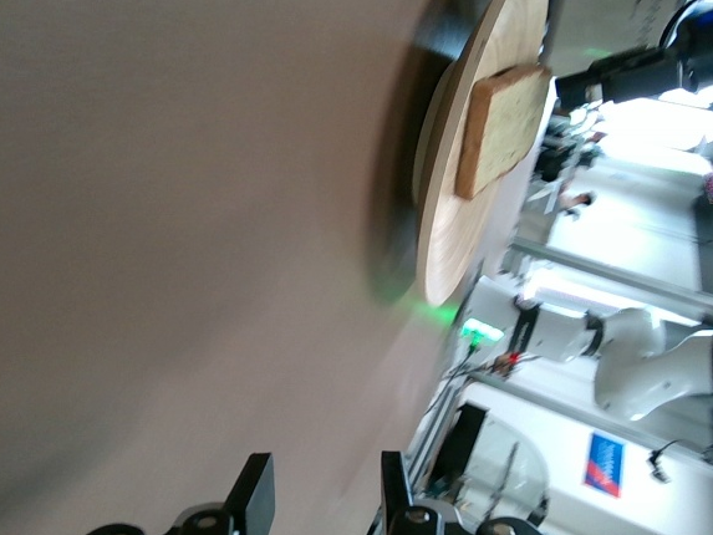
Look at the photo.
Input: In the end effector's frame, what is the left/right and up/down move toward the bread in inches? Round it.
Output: right by 5, up by 7
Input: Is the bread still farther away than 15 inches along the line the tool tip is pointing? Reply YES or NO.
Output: NO.
